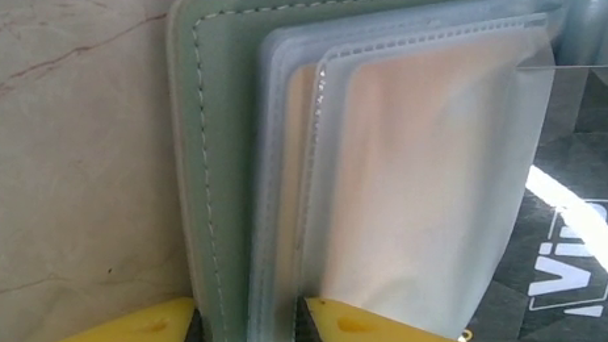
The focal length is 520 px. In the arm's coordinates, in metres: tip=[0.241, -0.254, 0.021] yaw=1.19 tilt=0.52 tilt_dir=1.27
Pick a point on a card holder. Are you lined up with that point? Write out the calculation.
Card holder: pixel (217, 142)
Going straight down, the gripper lands at: (253, 324)
Error right in the picture ≈ -0.005 m
Error up in the picture ≈ 0.037 m
Picture right, in the arm's axes = (cos(yaw), sin(yaw)) = (cos(1.19), sin(1.19)) = (0.372, 0.928)
Picture up, in the arm's axes = (-sin(yaw), cos(yaw)) = (-0.928, 0.372)
Move = error right · picture right + error up · picture up = -0.005 · (0.372, 0.928) + 0.037 · (-0.928, 0.372) = (-0.036, 0.009) m
Target = tip + move = (0.241, -0.254) + (-0.036, 0.009) = (0.205, -0.245) m
Length of the move = √((-0.036)² + 0.009²) = 0.037 m
Lined up (within 0.02 m)? 0.037 ≥ 0.02, so no
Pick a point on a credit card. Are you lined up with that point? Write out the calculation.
Credit card: pixel (591, 266)
Going straight down, the gripper lands at: (253, 324)
Error right in the picture ≈ 0.073 m
Error up in the picture ≈ -0.002 m
Picture right, in the arm's axes = (cos(yaw), sin(yaw)) = (cos(1.19), sin(1.19)) = (0.372, 0.928)
Picture up, in the arm's axes = (-sin(yaw), cos(yaw)) = (-0.928, 0.372)
Move = error right · picture right + error up · picture up = 0.073 · (0.372, 0.928) + (-0.002) · (-0.928, 0.372) = (0.029, 0.067) m
Target = tip + move = (0.241, -0.254) + (0.029, 0.067) = (0.270, -0.187) m
Length of the move = √(0.029² + 0.067²) = 0.073 m
Lined up (within 0.02 m)? 0.073 ≥ 0.02, so no
